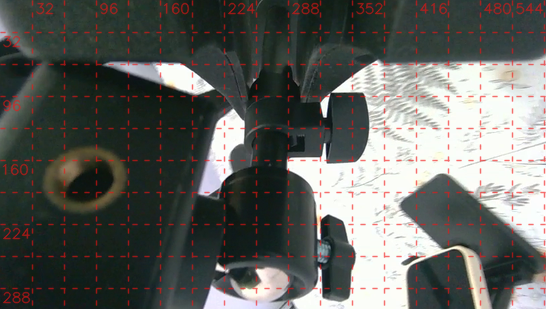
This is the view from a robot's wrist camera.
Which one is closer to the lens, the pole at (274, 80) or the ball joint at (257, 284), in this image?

It's the ball joint.

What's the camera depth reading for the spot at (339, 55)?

That's 2.8 inches.

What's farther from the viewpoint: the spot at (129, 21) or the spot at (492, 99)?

My answer is the spot at (492, 99).

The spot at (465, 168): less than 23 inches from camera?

Yes.

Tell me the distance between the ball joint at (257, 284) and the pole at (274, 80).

Approximately 2.8 inches.

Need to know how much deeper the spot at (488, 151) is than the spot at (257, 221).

About 7.1 inches.

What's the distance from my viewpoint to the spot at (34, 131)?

Close to 1.9 inches.

